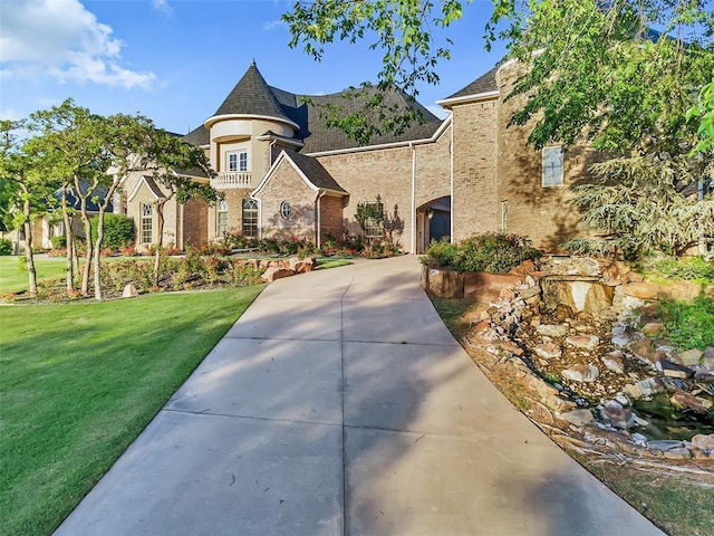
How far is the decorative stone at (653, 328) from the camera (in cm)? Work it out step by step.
Edge pixels: (641, 330), (664, 327)
True size ≈ 37.0 cm
Apparent size = √((664 − 641)² + (330 − 327)²) = 23 px
Focal length ≈ 410 px
Distance from the camera = focal length × true size / apparent size = 410 × 37.0 / 23 = 659.6 cm
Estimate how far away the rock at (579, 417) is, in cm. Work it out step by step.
Edge pixels: (561, 418), (590, 410)
True size ≈ 29.0 cm
Apparent size = √((590 − 561)² + (418 − 410)²) = 30 px
Distance from the camera = focal length × true size / apparent size = 410 × 29.0 / 30 = 396.3 cm
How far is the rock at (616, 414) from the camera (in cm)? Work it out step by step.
Edge pixels: (601, 405), (633, 425)
True size ≈ 38.9 cm
Apparent size = √((633 − 601)² + (425 − 405)²) = 38 px
Distance from the camera = focal length × true size / apparent size = 410 × 38.9 / 38 = 419.7 cm
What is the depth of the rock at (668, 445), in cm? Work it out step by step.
Edge pixels: (647, 446), (685, 446)
True size ≈ 33.0 cm
Apparent size = 685 − 647 = 38 px
Distance from the camera = focal length × true size / apparent size = 410 × 33.0 / 38 = 356.1 cm
